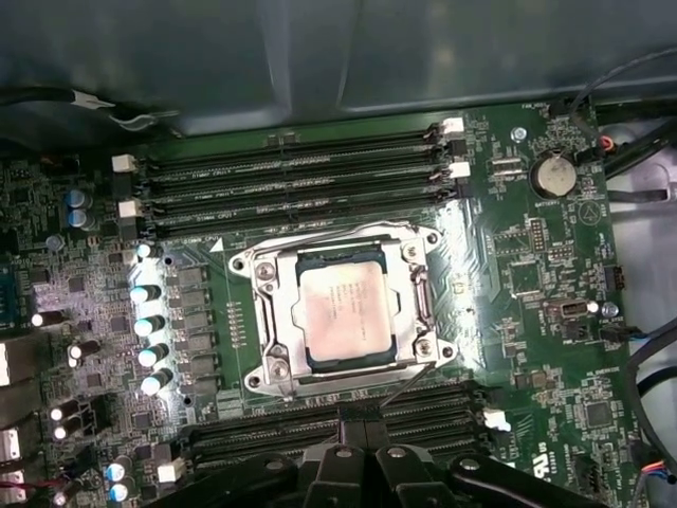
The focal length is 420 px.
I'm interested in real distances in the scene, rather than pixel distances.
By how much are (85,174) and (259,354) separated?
117mm

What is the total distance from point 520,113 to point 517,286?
88 millimetres

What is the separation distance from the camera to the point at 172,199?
19.5 centimetres

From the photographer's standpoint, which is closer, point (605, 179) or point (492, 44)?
point (492, 44)

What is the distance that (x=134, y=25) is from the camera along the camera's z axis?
0.386 ft

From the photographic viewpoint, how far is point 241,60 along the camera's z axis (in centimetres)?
14.3

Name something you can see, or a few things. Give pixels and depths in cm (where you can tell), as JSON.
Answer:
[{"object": "silvery cpu cover", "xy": [277, 319], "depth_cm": 19.5}, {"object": "thin wire lever", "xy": [413, 380]}]

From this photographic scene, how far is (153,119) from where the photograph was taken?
17.8cm

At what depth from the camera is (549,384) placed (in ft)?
0.686

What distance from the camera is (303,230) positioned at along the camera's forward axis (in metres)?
0.201

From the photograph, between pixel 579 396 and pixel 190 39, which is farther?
pixel 579 396

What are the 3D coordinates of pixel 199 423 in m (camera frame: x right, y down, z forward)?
(-0.064, 0.077, 0.195)

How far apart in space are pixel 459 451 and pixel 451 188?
4.94 inches

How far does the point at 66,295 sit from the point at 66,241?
0.025 metres

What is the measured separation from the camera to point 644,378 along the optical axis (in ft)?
0.744

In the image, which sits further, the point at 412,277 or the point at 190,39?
the point at 412,277

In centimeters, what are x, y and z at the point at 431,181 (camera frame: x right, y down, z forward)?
(4.6, -3.7, 20.3)

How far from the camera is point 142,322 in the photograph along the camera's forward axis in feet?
0.611
